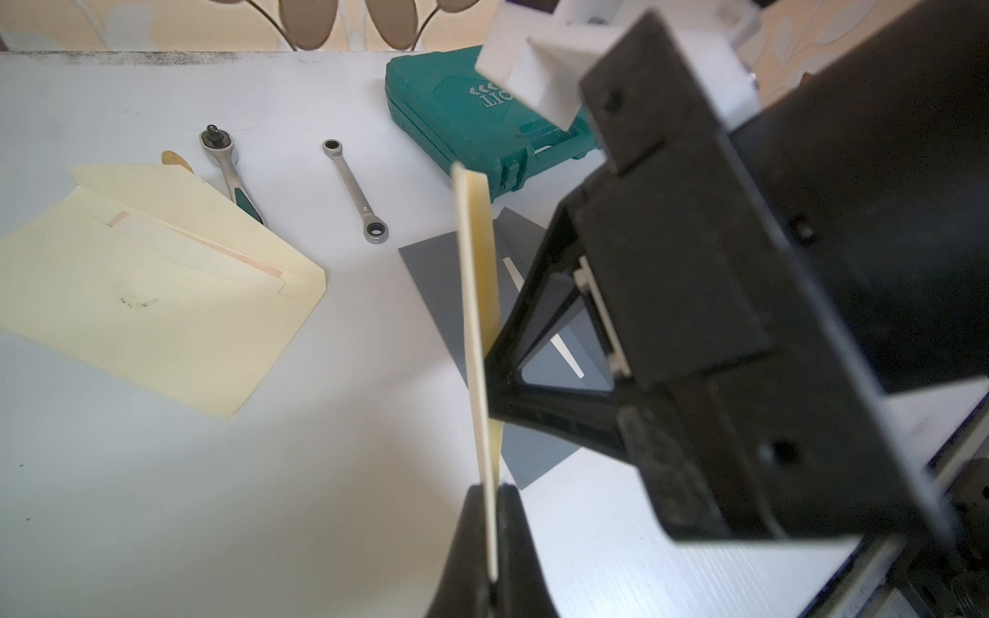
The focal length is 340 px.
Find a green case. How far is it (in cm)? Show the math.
Pixel: (458, 114)
Edge pixels: (388, 63), (554, 165)
Size in the image = √((554 - 388)² + (165 - 63)²) = 195 px
Physical size ≈ 21.1 cm
Depth = focal length × physical size / size in the image = 340 × 21.1 / 195 = 36.8 cm
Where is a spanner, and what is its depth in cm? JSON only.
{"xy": [376, 230], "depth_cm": 33.1}
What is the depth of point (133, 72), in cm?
37.1
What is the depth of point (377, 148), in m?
0.386
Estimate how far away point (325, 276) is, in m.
0.294
